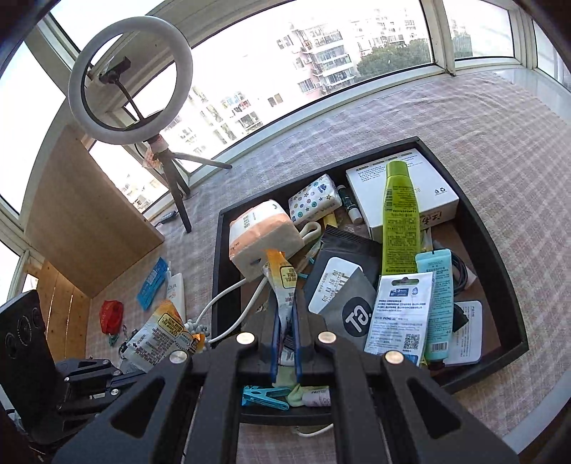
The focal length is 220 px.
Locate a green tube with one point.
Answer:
(401, 213)

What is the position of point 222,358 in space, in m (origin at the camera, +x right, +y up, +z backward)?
(-0.022, -0.041, -0.065)

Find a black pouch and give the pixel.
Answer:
(342, 285)

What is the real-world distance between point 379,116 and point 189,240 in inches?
19.66

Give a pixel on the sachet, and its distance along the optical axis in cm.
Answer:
(283, 281), 11.2 cm

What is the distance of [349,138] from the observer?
1.295 feet

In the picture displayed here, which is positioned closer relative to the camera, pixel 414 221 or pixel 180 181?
pixel 414 221

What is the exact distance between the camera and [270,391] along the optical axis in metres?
0.206

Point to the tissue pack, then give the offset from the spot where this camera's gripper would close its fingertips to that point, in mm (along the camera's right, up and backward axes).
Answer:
(264, 235), offset (-26, 39, -119)

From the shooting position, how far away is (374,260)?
0.230 metres

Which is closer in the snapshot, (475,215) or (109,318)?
(475,215)

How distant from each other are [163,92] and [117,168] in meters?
0.254

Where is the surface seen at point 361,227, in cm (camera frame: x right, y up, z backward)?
(9.8, 1.4, -27.8)

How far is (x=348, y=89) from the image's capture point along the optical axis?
1.536ft

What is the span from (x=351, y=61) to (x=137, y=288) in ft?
2.629

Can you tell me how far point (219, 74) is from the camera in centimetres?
38.2

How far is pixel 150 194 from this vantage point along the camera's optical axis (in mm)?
565

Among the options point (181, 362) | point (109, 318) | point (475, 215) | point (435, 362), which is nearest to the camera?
point (181, 362)

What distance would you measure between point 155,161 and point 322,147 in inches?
13.79

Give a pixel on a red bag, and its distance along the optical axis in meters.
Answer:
(112, 315), 0.420 meters

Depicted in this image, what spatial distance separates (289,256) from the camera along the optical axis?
0.873 ft

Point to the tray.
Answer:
[496,258]

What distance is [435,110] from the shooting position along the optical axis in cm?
33.8
